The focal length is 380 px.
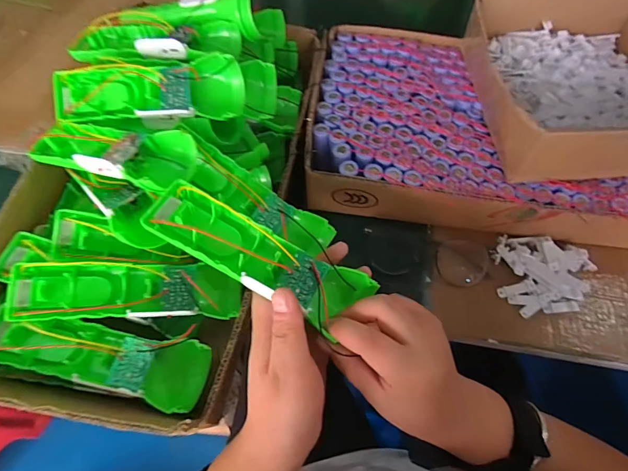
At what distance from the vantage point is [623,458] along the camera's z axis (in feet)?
0.948

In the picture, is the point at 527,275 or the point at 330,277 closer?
the point at 330,277

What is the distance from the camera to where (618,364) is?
0.341 metres

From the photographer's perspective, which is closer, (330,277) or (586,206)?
(330,277)

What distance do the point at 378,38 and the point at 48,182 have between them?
0.379m

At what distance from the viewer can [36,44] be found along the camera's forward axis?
0.527m

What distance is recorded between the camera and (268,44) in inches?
16.08

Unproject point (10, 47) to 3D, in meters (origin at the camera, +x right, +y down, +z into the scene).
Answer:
(-0.393, -0.245, 0.526)

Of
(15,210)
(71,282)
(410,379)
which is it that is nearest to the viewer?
(410,379)

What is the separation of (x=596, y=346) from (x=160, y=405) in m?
0.392

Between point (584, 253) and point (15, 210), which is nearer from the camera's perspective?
point (15, 210)

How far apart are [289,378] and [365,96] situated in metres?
0.303

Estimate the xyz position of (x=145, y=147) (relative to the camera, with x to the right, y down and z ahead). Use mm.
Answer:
(-129, -68, 305)

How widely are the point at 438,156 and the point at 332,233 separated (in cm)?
14.4

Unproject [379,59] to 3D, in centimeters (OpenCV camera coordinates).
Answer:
(7.7, -20.4, 43.6)

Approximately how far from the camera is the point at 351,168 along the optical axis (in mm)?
363

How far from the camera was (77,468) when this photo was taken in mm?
945

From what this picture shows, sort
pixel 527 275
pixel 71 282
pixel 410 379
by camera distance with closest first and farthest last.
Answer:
1. pixel 410 379
2. pixel 71 282
3. pixel 527 275

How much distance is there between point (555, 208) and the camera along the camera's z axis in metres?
0.340

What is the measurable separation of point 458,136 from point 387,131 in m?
0.073

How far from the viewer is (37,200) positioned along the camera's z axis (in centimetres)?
35.7

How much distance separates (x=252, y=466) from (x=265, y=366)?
0.065 meters

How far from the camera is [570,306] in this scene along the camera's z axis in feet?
1.207
